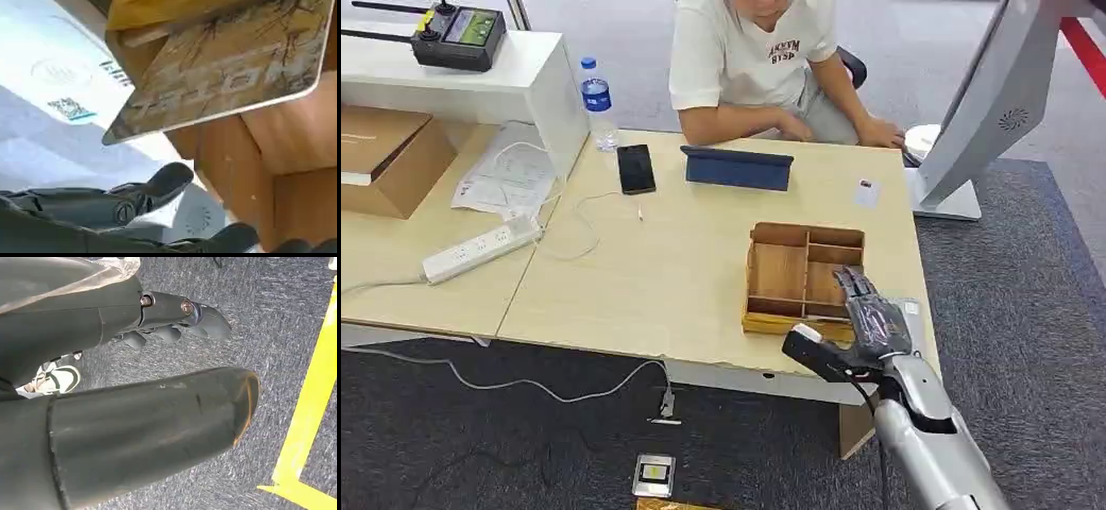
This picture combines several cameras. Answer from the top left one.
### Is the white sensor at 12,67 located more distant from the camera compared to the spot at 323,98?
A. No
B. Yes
B

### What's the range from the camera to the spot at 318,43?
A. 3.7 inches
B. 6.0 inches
A

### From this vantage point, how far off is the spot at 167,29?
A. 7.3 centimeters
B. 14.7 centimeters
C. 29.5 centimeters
B

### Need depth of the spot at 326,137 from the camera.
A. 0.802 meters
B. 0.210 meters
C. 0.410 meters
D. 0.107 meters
B

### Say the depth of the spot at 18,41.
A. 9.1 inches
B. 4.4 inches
A

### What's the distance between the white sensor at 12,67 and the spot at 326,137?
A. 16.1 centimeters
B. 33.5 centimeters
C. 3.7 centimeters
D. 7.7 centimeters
A

